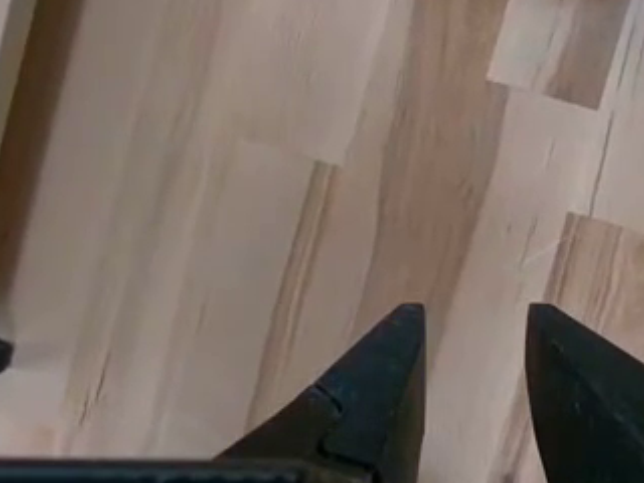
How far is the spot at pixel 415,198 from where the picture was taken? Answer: About 249 mm
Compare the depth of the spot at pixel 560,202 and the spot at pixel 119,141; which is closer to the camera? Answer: The spot at pixel 560,202
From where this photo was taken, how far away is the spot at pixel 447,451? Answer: About 250 mm
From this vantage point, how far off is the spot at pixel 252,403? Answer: About 269 mm
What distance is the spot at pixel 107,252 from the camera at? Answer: About 281 mm
